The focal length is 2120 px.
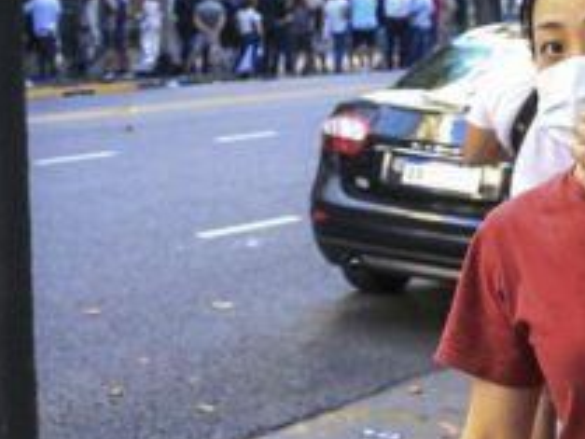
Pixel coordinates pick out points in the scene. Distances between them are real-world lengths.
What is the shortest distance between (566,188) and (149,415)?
613 cm

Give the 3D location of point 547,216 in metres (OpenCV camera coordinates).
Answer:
(0.31, 0.00, 2.63)

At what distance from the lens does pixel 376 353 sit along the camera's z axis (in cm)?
1008

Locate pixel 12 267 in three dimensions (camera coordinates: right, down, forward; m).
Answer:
(-0.57, 0.10, 4.31)

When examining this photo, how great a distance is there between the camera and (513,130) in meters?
6.05

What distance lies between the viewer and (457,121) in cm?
1034

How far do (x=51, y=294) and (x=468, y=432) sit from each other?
887cm

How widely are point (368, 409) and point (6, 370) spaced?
15.3ft

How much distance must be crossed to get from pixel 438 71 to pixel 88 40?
2642cm

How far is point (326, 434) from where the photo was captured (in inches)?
330

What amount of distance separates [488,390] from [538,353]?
13cm

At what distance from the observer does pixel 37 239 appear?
13.7m

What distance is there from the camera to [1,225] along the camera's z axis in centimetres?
428

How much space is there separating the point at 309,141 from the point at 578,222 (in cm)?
1884

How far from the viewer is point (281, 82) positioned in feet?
116

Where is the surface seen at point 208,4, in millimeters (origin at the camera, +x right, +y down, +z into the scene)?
(-1465, -3752, 36937)

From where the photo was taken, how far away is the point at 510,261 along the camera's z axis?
269cm

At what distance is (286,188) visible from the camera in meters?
16.9
